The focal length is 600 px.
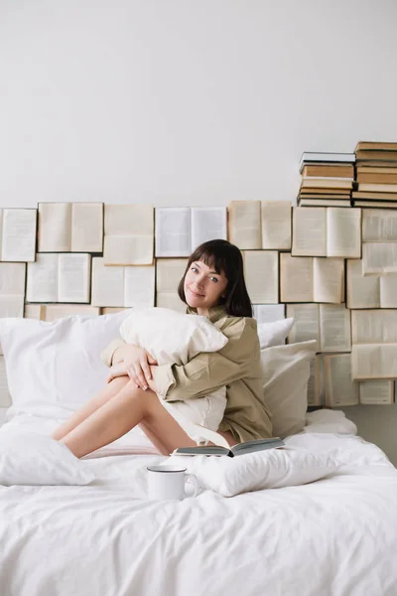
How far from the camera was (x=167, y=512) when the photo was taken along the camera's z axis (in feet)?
3.59

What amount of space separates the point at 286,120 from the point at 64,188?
98 centimetres

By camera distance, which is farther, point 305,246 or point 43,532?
point 305,246

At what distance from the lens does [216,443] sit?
1691 mm

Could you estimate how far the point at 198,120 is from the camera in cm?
257

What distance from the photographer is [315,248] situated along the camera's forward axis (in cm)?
241

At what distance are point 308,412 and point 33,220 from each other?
4.37 ft

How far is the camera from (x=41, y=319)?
240 centimetres

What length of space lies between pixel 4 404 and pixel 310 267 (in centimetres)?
133

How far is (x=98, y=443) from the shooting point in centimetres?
162

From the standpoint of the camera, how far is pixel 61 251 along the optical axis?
2.43 meters

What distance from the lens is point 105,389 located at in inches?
71.3

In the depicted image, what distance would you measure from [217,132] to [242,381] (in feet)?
3.91

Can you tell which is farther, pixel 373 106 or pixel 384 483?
pixel 373 106

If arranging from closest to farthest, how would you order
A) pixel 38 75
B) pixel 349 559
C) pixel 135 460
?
pixel 349 559
pixel 135 460
pixel 38 75

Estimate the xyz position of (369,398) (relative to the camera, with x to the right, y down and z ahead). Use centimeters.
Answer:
(68, 40, 240)

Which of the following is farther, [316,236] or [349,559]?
[316,236]

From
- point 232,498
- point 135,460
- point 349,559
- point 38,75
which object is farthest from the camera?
point 38,75

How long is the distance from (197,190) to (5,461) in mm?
1558

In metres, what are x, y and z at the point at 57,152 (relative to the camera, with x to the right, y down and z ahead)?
(-0.60, -0.61, 2.55)

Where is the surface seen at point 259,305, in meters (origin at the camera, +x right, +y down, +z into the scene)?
(0.24, 0.03, 2.42)

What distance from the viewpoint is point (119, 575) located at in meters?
0.98

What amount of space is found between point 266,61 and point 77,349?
4.82 ft
